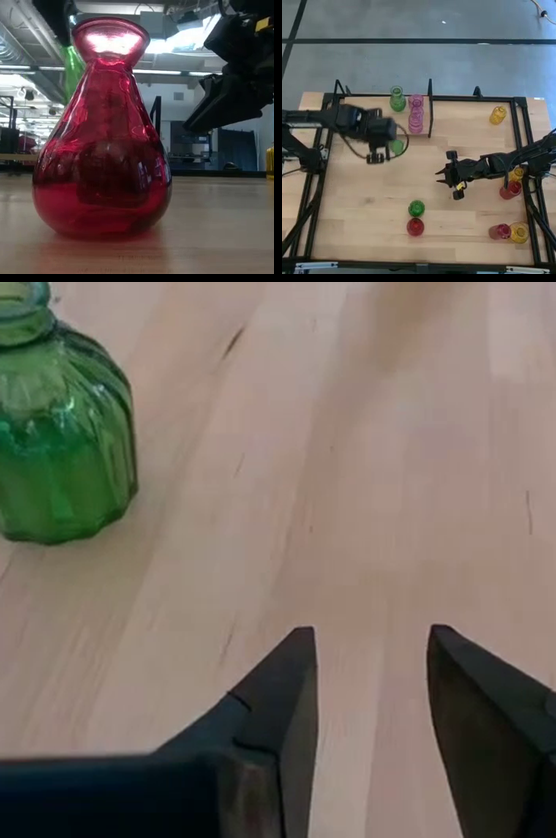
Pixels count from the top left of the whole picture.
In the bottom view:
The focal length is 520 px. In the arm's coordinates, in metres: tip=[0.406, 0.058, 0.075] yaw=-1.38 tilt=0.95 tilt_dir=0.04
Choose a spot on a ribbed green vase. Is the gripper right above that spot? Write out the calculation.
Ribbed green vase: at (37, 433)
Where the gripper would land: (303, 747)
Error right in the picture ≈ -0.093 m
Error up in the picture ≈ 0.075 m
Picture right, in the arm's axes = (cos(yaw), sin(yaw)) = (cos(-1.38), sin(-1.38)) = (0.190, -0.982)
Picture up, in the arm's axes = (-sin(yaw), cos(yaw)) = (0.982, 0.190)
Move = error right · picture right + error up · picture up = -0.093 · (0.190, -0.982) + 0.075 · (0.982, 0.190) = (0.056, 0.106) m
Goal = tip + move = (0.406, 0.058) + (0.056, 0.106) = (0.462, 0.164) m
Length of the move = √(0.056² + 0.106²) = 0.120 m
Lined up (within 0.02 m)? 0.120 ≥ 0.02, so no
